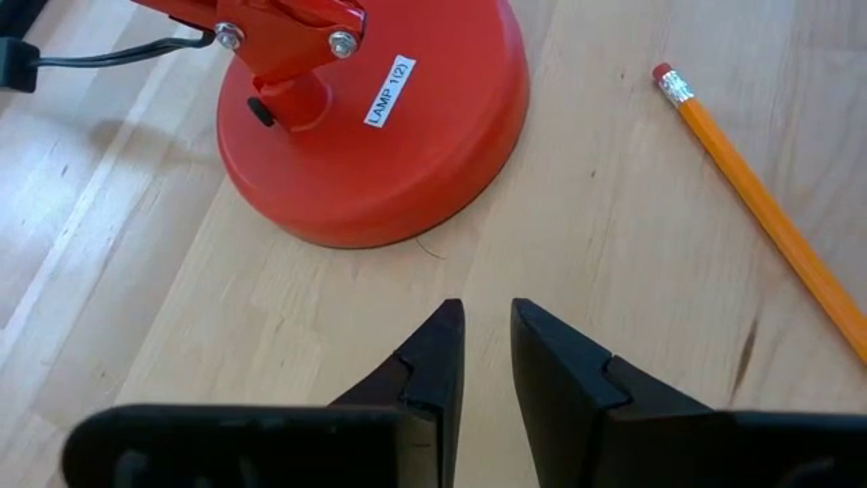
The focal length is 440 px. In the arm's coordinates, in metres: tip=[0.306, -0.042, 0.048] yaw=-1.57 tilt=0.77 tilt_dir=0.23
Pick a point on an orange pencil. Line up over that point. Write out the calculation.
Orange pencil: pixel (835, 300)
Where the gripper would land: (499, 358)
Error right in the image ≈ 0.106 m
Error up in the image ≈ 0.013 m
Image right, in the arm's axes = (cos(yaw), sin(yaw)) = (cos(-1.57), sin(-1.57)) = (0.001, -1.000)
Image up, in the arm's axes = (-sin(yaw), cos(yaw)) = (1.000, 0.001)
Move = error right * image right + error up * image up = 0.106 * (0.001, -1.000) + 0.013 * (1.000, 0.001) = (0.013, -0.106) m
New position = tip + move = (0.306, -0.042) + (0.013, -0.106) = (0.319, -0.148) m
Length of the move = sqrt(0.013^2 + (-0.106)^2) = 0.107 m
Lined up before moving (within 0.02 m)? 0.107 >= 0.02, so no
